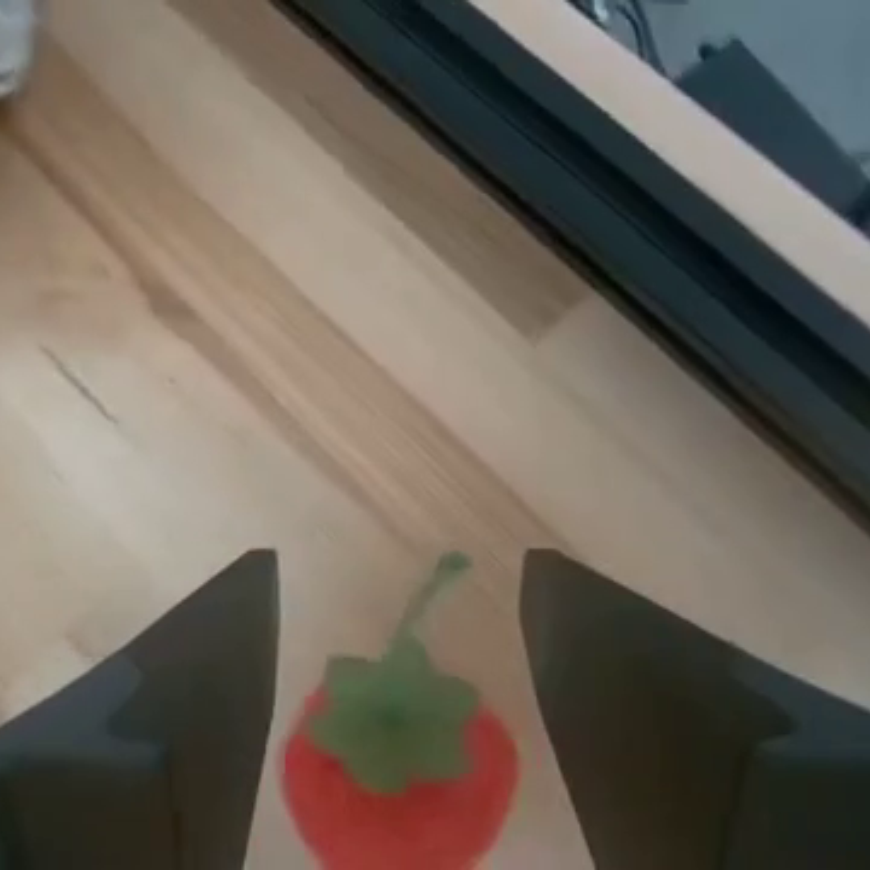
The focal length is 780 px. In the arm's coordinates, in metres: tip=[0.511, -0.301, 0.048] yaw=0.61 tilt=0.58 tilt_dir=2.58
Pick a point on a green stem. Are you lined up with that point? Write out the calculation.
Green stem: pixel (402, 752)
Going straight down, the gripper lands at: (450, 570)
Gap right in the image: about -0.004 m
Gap up in the image: about -0.027 m
Image right, in the arm's axes = (cos(yaw), sin(yaw)) = (cos(0.61), sin(0.61)) = (0.820, 0.573)
Image up, in the arm's axes = (-sin(yaw), cos(yaw)) = (-0.573, 0.820)
Move = gap right * image right + gap up * image up = -0.004 * (0.820, 0.573) + (-0.027) * (-0.573, 0.820) = (0.012, -0.024) m
New position = tip + move = (0.511, -0.301) + (0.012, -0.024) = (0.523, -0.325) m
Length of the move = sqrt(0.012^2 + (-0.024)^2) = 0.027 m
Lined up (within 0.02 m)? 0.027 >= 0.02, so no
